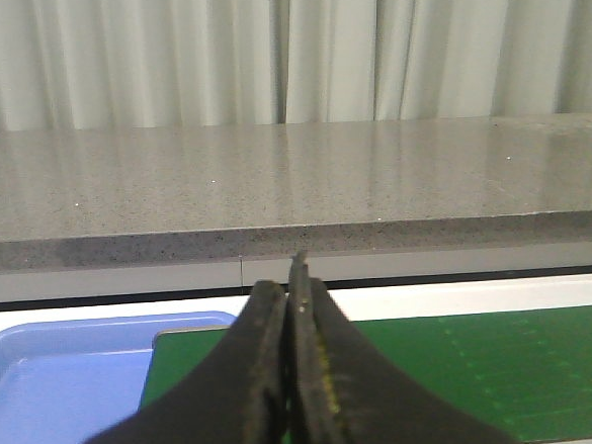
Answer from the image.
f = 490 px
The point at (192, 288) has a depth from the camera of 640 mm.
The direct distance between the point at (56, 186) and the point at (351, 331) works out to 798 mm.
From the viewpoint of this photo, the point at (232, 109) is 1216 mm away.
